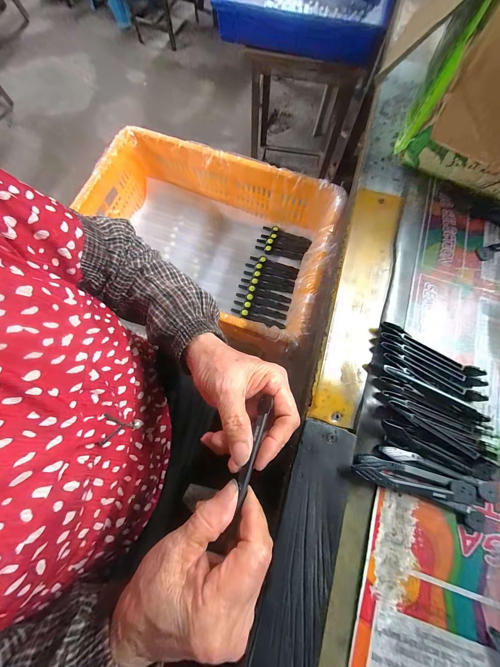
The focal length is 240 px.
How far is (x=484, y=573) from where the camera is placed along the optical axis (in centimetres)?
20.6

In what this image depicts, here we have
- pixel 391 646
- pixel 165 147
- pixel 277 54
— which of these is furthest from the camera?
pixel 277 54

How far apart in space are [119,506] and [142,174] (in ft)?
2.206

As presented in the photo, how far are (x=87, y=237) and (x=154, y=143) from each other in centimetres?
42.1

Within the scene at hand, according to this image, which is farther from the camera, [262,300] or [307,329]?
[262,300]

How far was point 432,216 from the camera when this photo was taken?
0.990 feet

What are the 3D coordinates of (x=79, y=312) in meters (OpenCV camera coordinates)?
(-0.154, -0.019, 0.220)

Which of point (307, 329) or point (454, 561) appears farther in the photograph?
point (307, 329)

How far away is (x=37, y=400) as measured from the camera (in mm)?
178

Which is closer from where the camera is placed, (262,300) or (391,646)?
(391,646)

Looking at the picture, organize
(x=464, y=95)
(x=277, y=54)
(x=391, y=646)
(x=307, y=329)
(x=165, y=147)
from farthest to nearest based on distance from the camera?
(x=277, y=54)
(x=165, y=147)
(x=307, y=329)
(x=464, y=95)
(x=391, y=646)

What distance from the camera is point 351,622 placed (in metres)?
0.195

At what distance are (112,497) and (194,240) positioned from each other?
0.554 m

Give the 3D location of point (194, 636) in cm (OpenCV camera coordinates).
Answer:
(-2.9, 15.7, 12.6)

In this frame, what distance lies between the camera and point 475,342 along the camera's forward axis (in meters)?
0.260

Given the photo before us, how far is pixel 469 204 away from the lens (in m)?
0.309

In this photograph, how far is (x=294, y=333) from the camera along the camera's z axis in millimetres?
403

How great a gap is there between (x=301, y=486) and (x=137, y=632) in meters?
0.137

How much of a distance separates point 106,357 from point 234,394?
0.461 feet

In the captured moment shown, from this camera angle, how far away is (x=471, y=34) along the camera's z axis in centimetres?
21.7

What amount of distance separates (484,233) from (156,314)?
0.404 metres

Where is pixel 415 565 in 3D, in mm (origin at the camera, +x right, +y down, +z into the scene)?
(139, 196, 204)

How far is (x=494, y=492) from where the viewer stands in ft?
0.711
